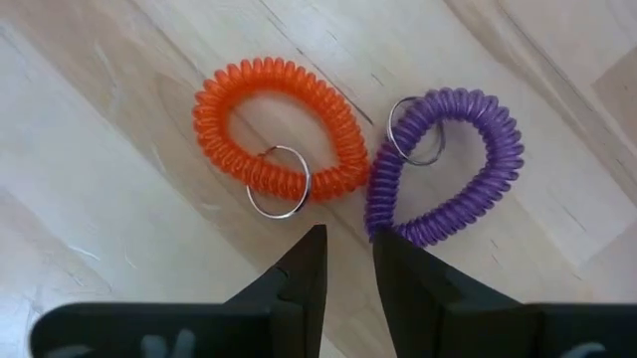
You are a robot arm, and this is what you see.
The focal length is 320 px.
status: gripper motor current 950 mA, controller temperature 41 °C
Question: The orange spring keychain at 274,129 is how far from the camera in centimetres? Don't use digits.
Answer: Eleven centimetres

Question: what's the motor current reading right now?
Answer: 950 mA

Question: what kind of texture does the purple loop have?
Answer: it has a ridged, tightly coiled texture like a spring.

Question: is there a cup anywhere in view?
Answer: no, there's no cup in view.

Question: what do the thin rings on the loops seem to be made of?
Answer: shiny silvery metal

